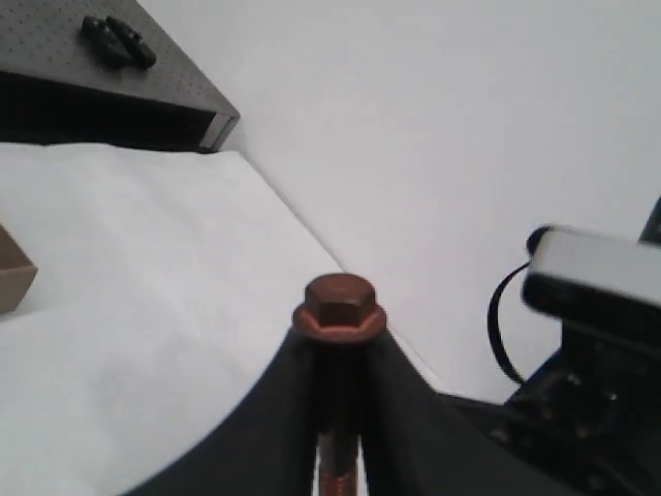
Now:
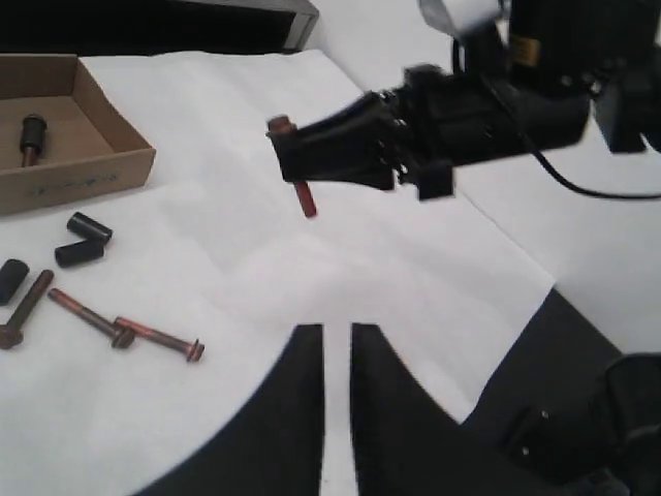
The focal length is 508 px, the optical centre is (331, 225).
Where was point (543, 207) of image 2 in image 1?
[460, 333]
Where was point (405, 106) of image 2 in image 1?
moved
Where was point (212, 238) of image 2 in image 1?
[100, 379]
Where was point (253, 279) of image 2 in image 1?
[149, 436]
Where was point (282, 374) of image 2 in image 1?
on the gripper
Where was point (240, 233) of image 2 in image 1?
[136, 370]
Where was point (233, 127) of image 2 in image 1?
[138, 234]
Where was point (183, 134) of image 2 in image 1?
[75, 242]
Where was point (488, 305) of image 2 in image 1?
hidden
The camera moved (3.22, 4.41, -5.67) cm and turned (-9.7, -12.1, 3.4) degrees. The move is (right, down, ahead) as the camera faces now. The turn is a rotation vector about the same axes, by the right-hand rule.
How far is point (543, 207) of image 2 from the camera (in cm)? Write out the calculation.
Same point in image 1: (460, 333)
Lens distortion: small
Without the rotation = (460, 333) rotated by (9.7, 12.1, -3.4) degrees = (583, 239)
Disparity in x = 583 − 543 = 40 px
Pixels from centre = 583 − 331 = 252 px
Depth = (focal length × move right − pixels from centre × move ahead) / disparity = (508 × 3.22 − 252 × (-5.67)) / 40 = (1635.76 − (-1428.84)) / 40 = 3064.6 / 40 = 76.6 cm
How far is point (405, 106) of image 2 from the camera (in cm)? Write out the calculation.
Same point in image 1: it moved, so can't triangulate
Estimated depth ≈ 31.2 cm
